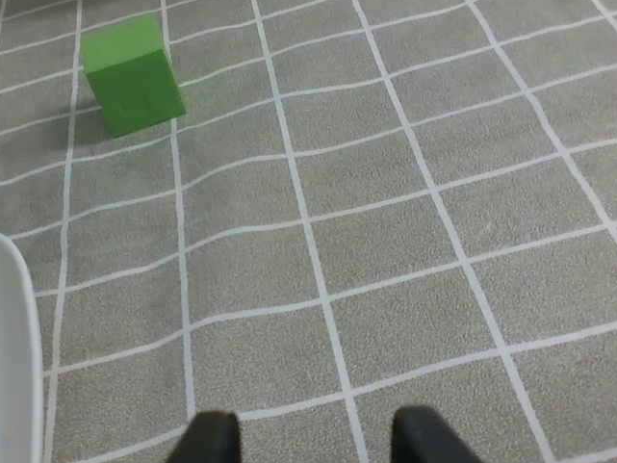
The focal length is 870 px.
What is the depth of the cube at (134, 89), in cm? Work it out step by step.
Physical size ≈ 4.8 cm
Edges: (114, 25), (147, 126)
Size in pixels = √((147 - 114)² + (126 - 25)²) = 106 px
Depth = focal length · physical size / size in pixels = 870 · 4.8 / 106 = 39.4 cm
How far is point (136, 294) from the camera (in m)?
0.32
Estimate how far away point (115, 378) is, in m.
0.29
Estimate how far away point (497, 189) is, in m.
0.32
